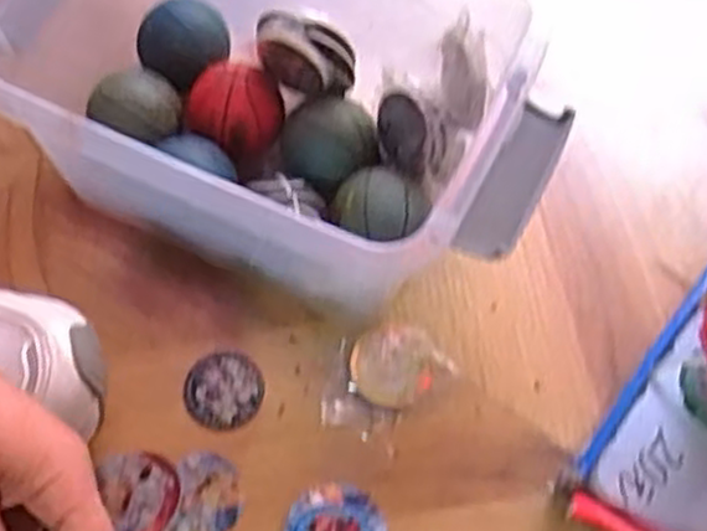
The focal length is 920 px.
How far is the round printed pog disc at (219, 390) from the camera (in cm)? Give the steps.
Endpoints: (182, 390), (265, 390)
Physical size ≈ 4.7 cm
Size in the image = 265 - 182 = 83 px
Distance from the camera = focal length · physical size / size in the image = 920 · 4.7 / 83 = 52.1 cm
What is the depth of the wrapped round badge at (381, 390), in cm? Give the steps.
Endpoints: (321, 423), (431, 337)
Physical size ≈ 7.9 cm
Size in the image = √((431 - 321)² + (423 - 337)²) = 140 px
Distance from the camera = focal length · physical size / size in the image = 920 · 7.9 / 140 = 51.9 cm
